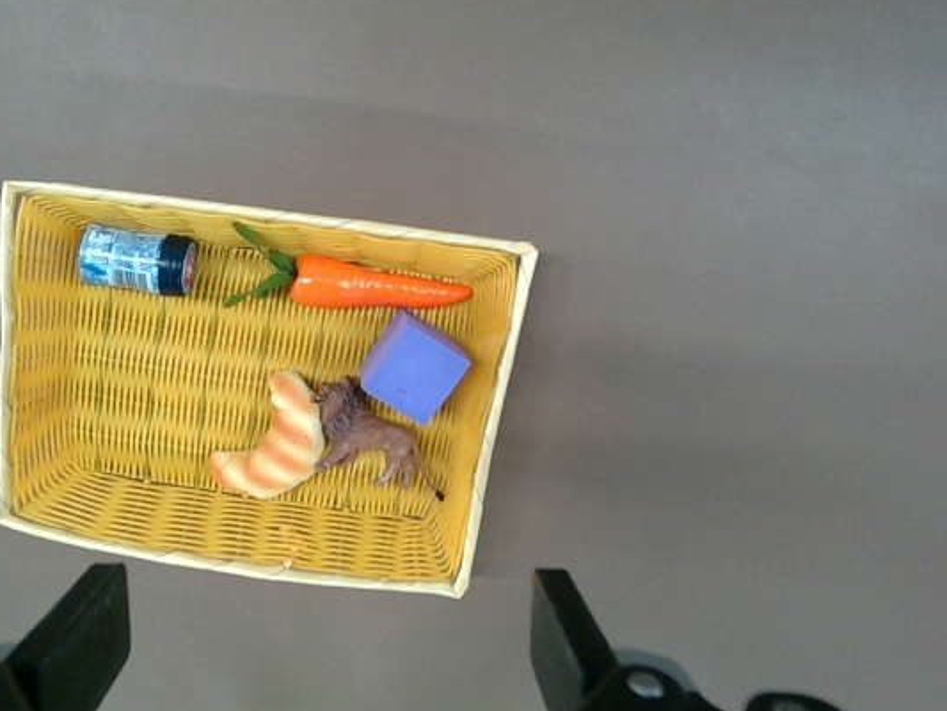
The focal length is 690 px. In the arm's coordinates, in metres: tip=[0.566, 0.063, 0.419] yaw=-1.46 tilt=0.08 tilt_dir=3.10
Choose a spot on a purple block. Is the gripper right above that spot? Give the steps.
Purple block: at (416, 367)
Spot straight below the gripper: (370, 309)
Gap right in the picture ≈ 0.035 m
Gap up in the picture ≈ -0.040 m
Picture right, in the arm's axes = (cos(yaw), sin(yaw)) = (cos(-1.46), sin(-1.46)) = (0.111, -0.994)
Picture up, in the arm's axes = (-sin(yaw), cos(yaw)) = (0.994, 0.111)
Move = gap right × picture right + gap up × picture up = 0.035 × (0.111, -0.994) + (-0.040) × (0.994, 0.111) = (-0.036, -0.039) m
Goal = tip + move = (0.566, 0.063) + (-0.036, -0.039) = (0.530, 0.024) m
Distance to move = √((-0.036)² + (-0.039)²) = 0.053 m
Lined up (within 0.02 m)? 0.053 ≥ 0.02, so no
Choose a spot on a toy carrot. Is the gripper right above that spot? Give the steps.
Toy carrot: at (320, 281)
Spot straight below the gripper: (370, 309)
Gap right in the picture ≈ -0.037 m
Gap up in the picture ≈ 0.025 m
Picture right, in the arm's axes = (cos(yaw), sin(yaw)) = (cos(-1.46), sin(-1.46)) = (0.111, -0.994)
Picture up, in the arm's axes = (-sin(yaw), cos(yaw)) = (0.994, 0.111)
Move = gap right × picture right + gap up × picture up = -0.037 × (0.111, -0.994) + 0.025 × (0.994, 0.111) = (0.021, 0.040) m
Goal = tip + move = (0.566, 0.063) + (0.021, 0.040) = (0.587, 0.103) m
Distance to move = √(0.021² + 0.040²) = 0.045 m
Lined up (within 0.02 m)? 0.045 ≥ 0.02, so no
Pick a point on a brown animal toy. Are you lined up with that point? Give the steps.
Brown animal toy: at (352, 429)
Spot straight below the gripper: (370, 309)
Gap right in the picture ≈ -0.017 m
Gap up in the picture ≈ -0.100 m
Picture right, in the arm's axes = (cos(yaw), sin(yaw)) = (cos(-1.46), sin(-1.46)) = (0.111, -0.994)
Picture up, in the arm's axes = (-sin(yaw), cos(yaw)) = (0.994, 0.111)
Move = gap right × picture right + gap up × picture up = -0.017 × (0.111, -0.994) + (-0.100) × (0.994, 0.111) = (-0.101, 0.006) m
Goal = tip + move = (0.566, 0.063) + (-0.101, 0.006) = (0.465, 0.069) m
Distance to move = √((-0.101)² + 0.006²) = 0.101 m
Lined up (within 0.02 m)? 0.101 ≥ 0.02, so no
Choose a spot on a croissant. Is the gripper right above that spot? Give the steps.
Croissant: at (265, 471)
Spot straight below the gripper: (370, 309)
Gap right in the picture ≈ -0.089 m
Gap up in the picture ≈ -0.134 m
Picture right, in the arm's axes = (cos(yaw), sin(yaw)) = (cos(-1.46), sin(-1.46)) = (0.111, -0.994)
Picture up, in the arm's axes = (-sin(yaw), cos(yaw)) = (0.994, 0.111)
Move = gap right × picture right + gap up × picture up = -0.089 × (0.111, -0.994) + (-0.134) × (0.994, 0.111) = (-0.143, 0.074) m
Goal = tip + move = (0.566, 0.063) + (-0.143, 0.074) = (0.423, 0.137) m
Distance to move = √((-0.143)² + 0.074²) = 0.161 m
Lined up (within 0.02 m)? 0.161 ≥ 0.02, so no
